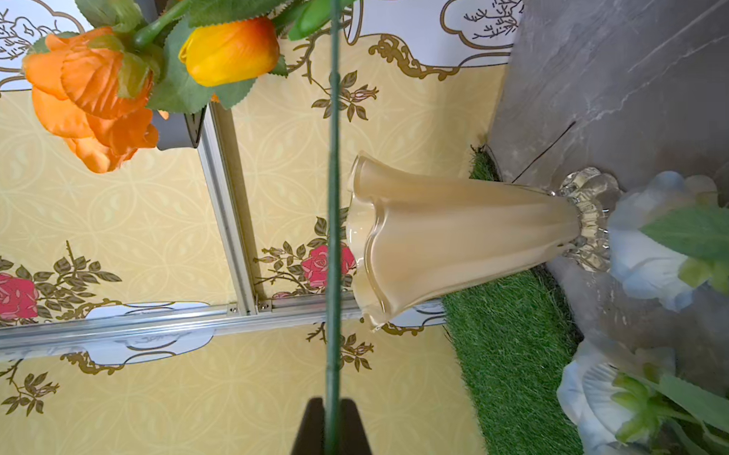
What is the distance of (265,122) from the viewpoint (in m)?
0.54

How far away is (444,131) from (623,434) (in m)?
0.40

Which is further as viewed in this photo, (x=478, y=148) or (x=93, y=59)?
(x=478, y=148)

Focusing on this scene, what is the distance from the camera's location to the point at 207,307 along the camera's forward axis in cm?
79.8

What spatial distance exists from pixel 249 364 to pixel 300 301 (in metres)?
0.15

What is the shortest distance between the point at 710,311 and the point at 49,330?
997 millimetres

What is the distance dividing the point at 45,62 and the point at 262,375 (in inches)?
26.72

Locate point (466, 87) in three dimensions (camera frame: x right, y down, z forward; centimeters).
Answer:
(14.1, -18.4, 55.9)

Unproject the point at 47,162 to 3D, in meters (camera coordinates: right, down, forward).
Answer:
(-0.454, -0.086, 0.517)

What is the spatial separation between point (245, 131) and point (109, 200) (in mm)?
247

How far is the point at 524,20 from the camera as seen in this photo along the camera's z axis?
47.3 centimetres

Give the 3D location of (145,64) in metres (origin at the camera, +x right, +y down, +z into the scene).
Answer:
(-0.115, -0.080, 0.191)

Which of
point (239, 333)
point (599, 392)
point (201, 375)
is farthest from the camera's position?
point (239, 333)

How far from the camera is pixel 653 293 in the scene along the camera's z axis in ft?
0.93

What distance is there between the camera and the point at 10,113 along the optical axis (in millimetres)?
459

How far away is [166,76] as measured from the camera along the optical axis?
20.0 centimetres

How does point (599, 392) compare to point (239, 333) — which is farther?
point (239, 333)

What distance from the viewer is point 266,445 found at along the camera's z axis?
0.69m

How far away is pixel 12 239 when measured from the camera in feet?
1.97

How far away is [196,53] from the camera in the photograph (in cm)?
16.2

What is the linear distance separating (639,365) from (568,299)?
10.7 centimetres

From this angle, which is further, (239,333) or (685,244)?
(239,333)

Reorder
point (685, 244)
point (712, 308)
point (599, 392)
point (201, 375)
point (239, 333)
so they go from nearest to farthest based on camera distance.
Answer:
1. point (685, 244)
2. point (712, 308)
3. point (599, 392)
4. point (201, 375)
5. point (239, 333)
